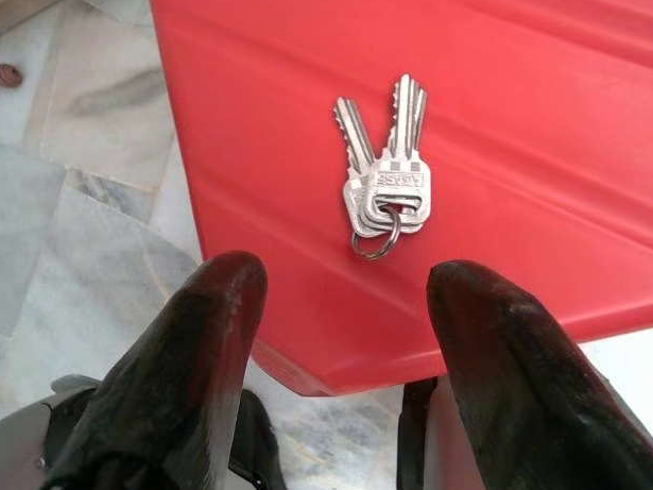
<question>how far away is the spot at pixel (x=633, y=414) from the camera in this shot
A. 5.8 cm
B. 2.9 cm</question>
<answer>A. 5.8 cm</answer>
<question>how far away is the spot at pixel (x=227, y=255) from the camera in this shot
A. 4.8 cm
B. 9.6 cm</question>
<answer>B. 9.6 cm</answer>
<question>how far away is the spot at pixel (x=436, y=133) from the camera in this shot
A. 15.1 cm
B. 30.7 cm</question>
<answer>A. 15.1 cm</answer>
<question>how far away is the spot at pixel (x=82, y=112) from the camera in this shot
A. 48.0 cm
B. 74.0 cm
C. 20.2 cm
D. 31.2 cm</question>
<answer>B. 74.0 cm</answer>
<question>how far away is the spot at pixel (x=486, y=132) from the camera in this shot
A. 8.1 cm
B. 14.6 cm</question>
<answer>B. 14.6 cm</answer>
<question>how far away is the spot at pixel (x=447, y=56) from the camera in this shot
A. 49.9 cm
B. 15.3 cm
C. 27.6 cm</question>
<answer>B. 15.3 cm</answer>
